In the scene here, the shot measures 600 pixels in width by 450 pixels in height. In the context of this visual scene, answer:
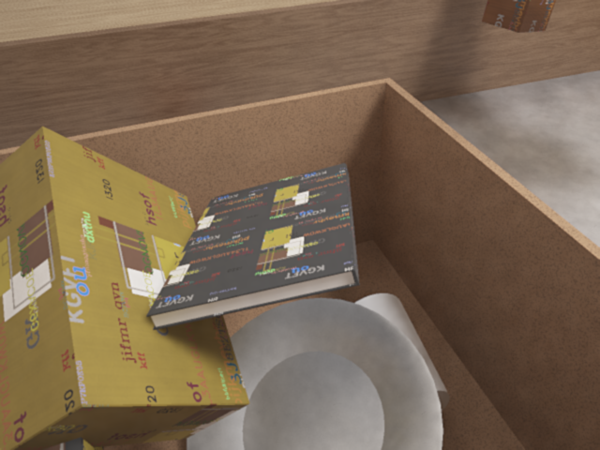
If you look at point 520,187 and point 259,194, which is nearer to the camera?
point 520,187

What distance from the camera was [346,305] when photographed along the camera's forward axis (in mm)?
469

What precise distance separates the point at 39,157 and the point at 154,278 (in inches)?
4.43

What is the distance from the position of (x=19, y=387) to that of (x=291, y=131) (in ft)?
1.104

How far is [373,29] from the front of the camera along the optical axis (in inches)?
33.60

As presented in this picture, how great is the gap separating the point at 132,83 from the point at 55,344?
597 mm

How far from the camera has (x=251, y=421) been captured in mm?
452

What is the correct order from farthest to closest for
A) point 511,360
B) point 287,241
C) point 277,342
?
point 277,342
point 511,360
point 287,241

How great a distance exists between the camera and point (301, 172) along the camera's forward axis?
0.557m

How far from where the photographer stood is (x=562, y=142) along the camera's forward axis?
2.766 feet

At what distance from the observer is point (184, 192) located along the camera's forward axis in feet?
1.709

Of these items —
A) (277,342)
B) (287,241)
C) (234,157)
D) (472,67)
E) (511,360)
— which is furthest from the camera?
(472,67)

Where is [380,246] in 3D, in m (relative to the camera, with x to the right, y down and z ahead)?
(0.102, 0.027, 0.645)

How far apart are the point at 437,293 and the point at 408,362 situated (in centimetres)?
12.3

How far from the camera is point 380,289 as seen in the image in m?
0.595

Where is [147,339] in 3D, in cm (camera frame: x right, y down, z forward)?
(-9.7, 7.3, 32.3)

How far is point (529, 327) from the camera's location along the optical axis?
1.304ft

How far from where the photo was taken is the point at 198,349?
1.187 ft

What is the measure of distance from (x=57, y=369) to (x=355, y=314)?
0.263 metres

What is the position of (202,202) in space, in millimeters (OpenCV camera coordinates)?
(-104, -23, 536)

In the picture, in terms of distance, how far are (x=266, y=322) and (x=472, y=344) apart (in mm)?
199

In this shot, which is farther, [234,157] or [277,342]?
[234,157]

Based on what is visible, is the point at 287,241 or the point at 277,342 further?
the point at 277,342
